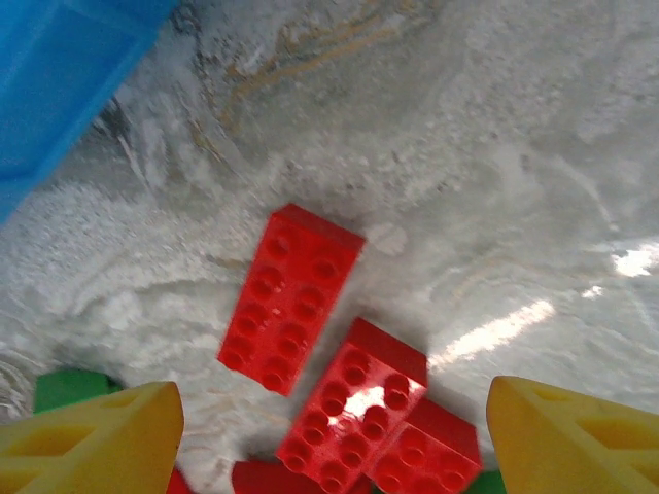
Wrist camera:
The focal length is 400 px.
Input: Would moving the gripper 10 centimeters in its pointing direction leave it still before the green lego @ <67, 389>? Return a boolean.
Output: False
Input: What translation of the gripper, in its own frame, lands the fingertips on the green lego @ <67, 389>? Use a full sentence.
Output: Go 124 millimeters to the left, 68 millimeters down and 71 millimeters forward.
